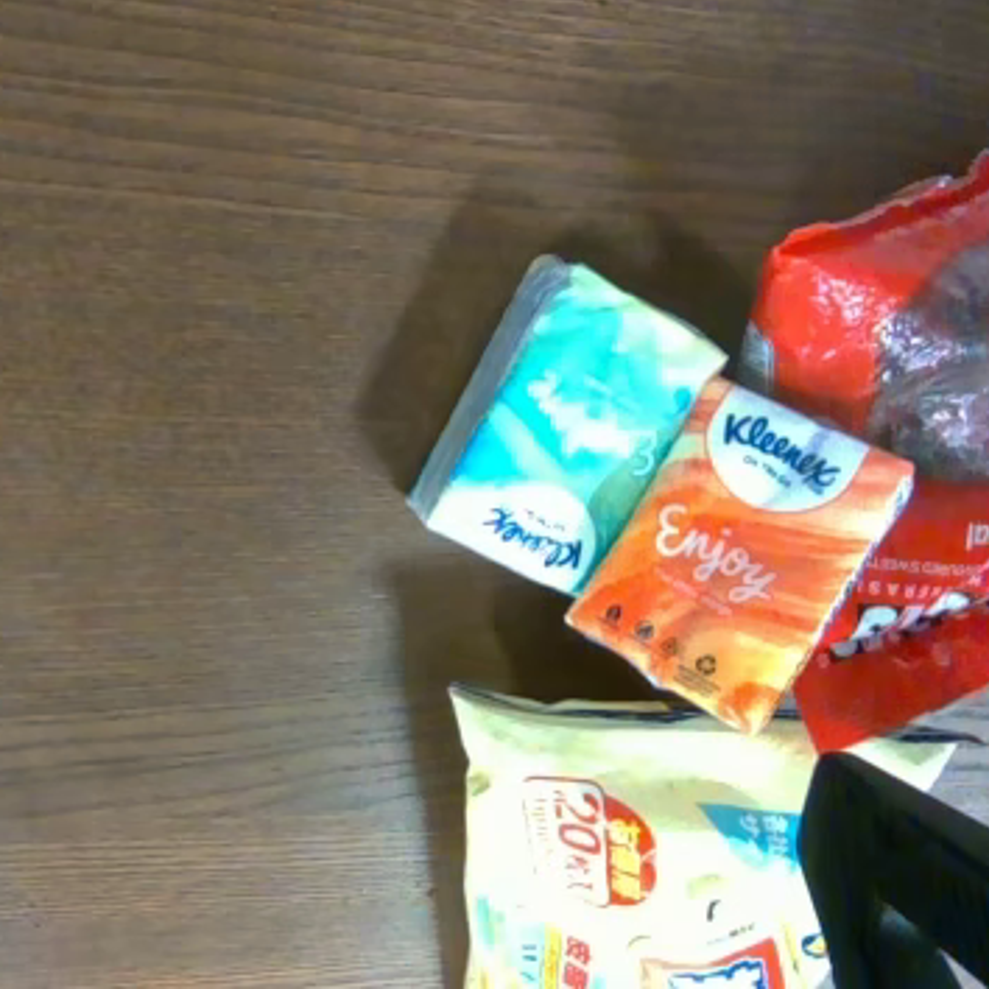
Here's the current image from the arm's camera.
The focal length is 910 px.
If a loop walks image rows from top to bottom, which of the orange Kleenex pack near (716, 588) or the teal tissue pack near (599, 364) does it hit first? the teal tissue pack
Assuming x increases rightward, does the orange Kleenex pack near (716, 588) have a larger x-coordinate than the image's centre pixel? yes
